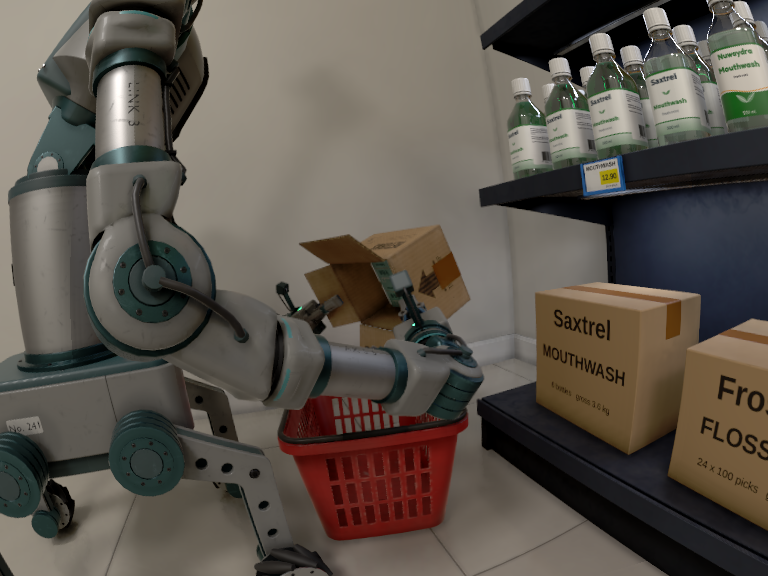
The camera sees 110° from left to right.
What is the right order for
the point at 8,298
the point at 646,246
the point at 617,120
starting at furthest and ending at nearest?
the point at 8,298, the point at 646,246, the point at 617,120

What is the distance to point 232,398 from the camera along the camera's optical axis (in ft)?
3.960

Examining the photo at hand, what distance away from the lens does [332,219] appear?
1.281 metres

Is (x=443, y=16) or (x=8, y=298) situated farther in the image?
(x=443, y=16)

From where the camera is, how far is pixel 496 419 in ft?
2.568

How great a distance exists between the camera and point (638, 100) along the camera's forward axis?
1.571ft

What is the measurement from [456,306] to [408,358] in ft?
1.207

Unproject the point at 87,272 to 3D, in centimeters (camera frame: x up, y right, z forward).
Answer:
(1.0, -18.9, 20.6)

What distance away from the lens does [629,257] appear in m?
0.905

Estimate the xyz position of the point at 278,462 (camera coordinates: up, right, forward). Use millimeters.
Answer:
(-432, -261, 902)

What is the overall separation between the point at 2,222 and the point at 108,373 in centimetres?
114.3

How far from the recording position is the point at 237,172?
1172 millimetres

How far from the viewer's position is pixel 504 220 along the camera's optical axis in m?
1.485

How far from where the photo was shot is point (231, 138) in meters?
1.155

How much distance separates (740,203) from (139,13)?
3.283 ft

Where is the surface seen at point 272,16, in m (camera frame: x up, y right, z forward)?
(0.957, -0.393, 1.147)

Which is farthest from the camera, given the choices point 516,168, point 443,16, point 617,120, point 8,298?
point 443,16

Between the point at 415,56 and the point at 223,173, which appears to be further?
the point at 415,56

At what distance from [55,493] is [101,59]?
2.706 ft

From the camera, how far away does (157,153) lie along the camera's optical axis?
0.254 metres

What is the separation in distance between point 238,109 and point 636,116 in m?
1.132

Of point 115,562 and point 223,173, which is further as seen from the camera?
point 223,173

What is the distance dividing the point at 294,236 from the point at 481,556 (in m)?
1.032
